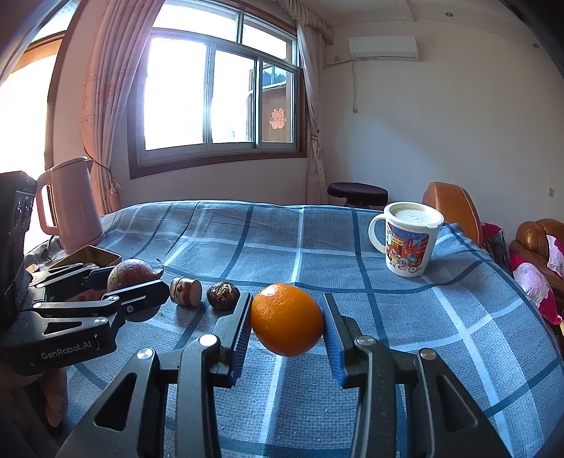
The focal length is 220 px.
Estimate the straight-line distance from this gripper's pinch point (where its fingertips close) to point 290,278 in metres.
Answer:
0.168

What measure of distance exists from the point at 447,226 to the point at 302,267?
0.986ft

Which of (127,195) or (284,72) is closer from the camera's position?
(127,195)

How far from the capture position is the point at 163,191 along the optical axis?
119.4cm

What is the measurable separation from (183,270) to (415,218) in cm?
36.4

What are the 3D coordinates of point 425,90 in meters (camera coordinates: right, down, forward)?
(1.465, -1.574, 1.453)

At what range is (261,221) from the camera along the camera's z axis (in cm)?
41.5

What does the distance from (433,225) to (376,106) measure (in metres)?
2.332

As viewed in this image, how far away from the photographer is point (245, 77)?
1.475 metres

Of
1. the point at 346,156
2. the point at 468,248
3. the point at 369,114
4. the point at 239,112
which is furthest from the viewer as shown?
the point at 346,156

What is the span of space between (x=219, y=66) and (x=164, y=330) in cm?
186.0

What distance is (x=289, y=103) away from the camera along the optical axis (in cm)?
200.1

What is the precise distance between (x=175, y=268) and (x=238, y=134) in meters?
1.676

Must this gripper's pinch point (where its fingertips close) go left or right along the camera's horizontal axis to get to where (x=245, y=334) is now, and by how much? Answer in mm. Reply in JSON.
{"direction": "left", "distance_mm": 19}

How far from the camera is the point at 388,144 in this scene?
6.432ft

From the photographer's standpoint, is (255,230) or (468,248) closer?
(468,248)

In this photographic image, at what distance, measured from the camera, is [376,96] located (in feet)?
5.965

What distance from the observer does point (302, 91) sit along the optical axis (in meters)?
1.949

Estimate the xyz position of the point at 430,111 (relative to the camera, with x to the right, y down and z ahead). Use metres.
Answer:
(1.491, -1.345, 1.527)

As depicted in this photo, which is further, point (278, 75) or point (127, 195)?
point (278, 75)

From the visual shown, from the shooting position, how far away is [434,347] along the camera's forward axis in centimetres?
16.9

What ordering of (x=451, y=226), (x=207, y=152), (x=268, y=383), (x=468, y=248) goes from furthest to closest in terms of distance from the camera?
(x=207, y=152) > (x=451, y=226) > (x=468, y=248) > (x=268, y=383)

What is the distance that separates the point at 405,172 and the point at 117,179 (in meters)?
2.488

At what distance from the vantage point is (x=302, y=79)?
1872 mm

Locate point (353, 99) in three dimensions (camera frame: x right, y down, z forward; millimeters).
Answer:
(787, -1629, 1986)

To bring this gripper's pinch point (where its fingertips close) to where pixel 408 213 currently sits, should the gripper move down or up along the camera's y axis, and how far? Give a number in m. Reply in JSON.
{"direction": "up", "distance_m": 0.083}

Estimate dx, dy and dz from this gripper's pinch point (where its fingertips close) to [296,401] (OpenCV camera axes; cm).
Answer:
(0.8, 8.9, 0.8)
